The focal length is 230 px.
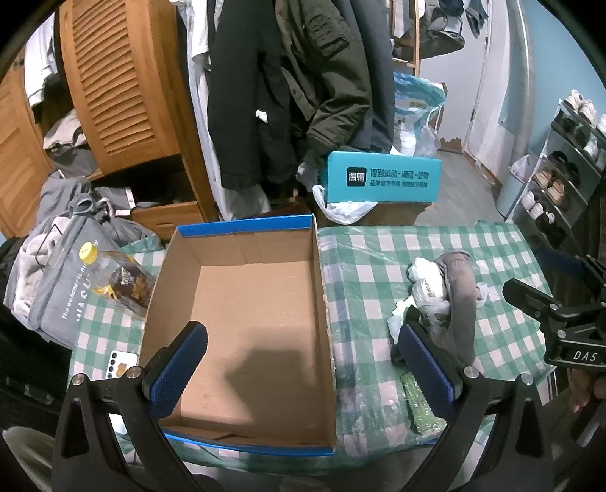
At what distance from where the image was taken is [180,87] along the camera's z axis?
506 millimetres

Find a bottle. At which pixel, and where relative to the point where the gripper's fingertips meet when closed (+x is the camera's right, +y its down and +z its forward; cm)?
(117,280), offset (-26.6, 0.3, 12.8)

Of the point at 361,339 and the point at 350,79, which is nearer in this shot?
the point at 361,339

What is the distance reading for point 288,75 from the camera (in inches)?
18.80

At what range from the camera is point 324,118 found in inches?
19.92

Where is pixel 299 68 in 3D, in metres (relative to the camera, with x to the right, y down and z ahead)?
(-0.006, -0.499, 0.474)

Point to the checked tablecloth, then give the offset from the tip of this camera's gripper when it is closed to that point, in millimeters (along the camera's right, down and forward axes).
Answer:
(364, 265), offset (113, -15, 278)

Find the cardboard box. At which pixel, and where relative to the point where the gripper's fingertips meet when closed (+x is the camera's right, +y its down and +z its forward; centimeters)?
(246, 322), offset (-8.8, 7.4, 22.4)

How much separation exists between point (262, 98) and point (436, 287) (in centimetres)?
58.2

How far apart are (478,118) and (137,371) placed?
2.13 meters

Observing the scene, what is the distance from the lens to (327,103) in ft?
1.57

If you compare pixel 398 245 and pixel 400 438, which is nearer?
pixel 400 438

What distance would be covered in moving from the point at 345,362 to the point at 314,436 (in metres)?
0.12

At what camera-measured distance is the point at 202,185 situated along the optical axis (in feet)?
2.52

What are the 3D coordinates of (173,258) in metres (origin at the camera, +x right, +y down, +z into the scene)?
(-0.200, 0.006, 0.325)

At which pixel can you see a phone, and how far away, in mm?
(119,365), 291 mm

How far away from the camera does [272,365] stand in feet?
1.02

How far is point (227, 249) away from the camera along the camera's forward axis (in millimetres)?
384

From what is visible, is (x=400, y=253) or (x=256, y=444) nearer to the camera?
(x=256, y=444)

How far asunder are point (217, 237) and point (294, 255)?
0.14 meters

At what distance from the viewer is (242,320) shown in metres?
0.36
